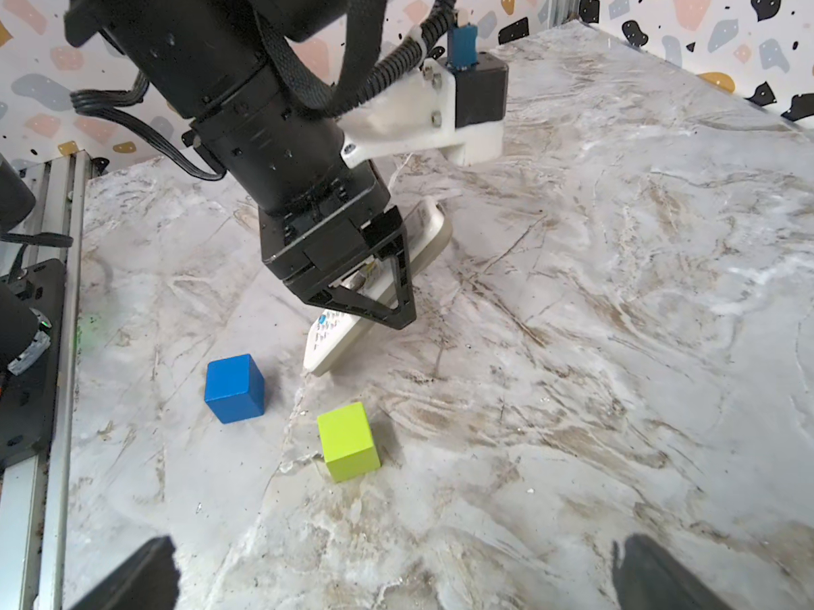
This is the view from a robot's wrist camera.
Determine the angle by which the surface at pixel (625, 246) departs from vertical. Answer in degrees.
90
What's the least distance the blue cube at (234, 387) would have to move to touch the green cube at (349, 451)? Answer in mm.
53
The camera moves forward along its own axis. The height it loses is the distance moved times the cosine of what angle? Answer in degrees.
41
